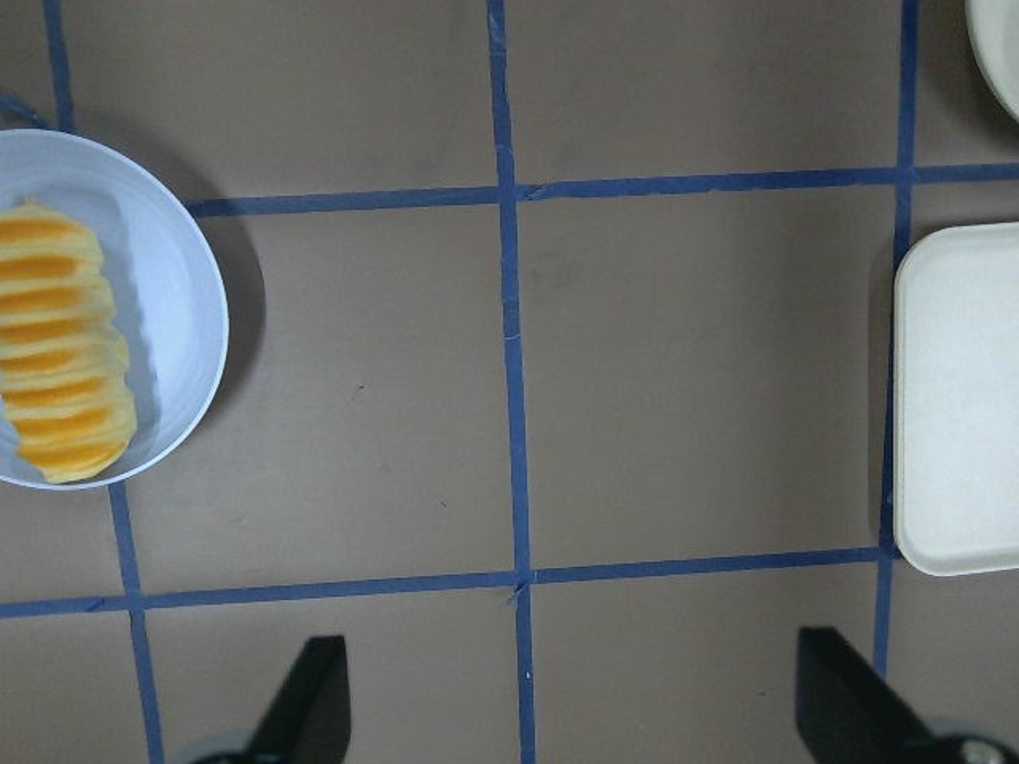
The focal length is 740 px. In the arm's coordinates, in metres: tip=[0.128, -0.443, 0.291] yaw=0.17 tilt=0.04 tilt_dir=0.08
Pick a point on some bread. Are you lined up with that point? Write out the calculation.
Bread: at (69, 401)
Where the gripper would land: (512, 421)
Gap right in the image ≈ -0.239 m
Gap up in the image ≈ 0.027 m
Image right, in the arm's axes = (cos(yaw), sin(yaw)) = (cos(0.17), sin(0.17)) = (0.986, 0.169)
Image up, in the arm's axes = (-sin(yaw), cos(yaw)) = (-0.169, 0.986)
Move = gap right × image right + gap up × image up = -0.239 × (0.986, 0.169) + 0.027 × (-0.169, 0.986) = (-0.240, -0.014) m
Goal = tip + move = (0.128, -0.443) + (-0.240, -0.014) = (-0.112, -0.457) m
Length of the move = √((-0.240)² + (-0.014)²) = 0.240 m
Lined up (within 0.02 m)? 0.240 ≥ 0.02, so no
